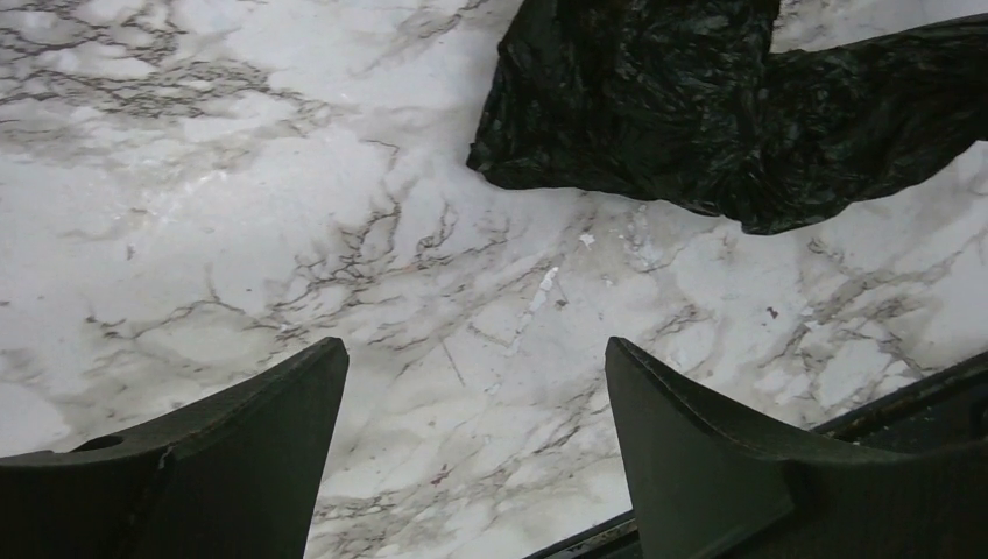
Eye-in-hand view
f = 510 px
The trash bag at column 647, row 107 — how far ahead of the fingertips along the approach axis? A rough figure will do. 4 inches in the pointing direction.
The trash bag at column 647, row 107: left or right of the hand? Hmm, right.
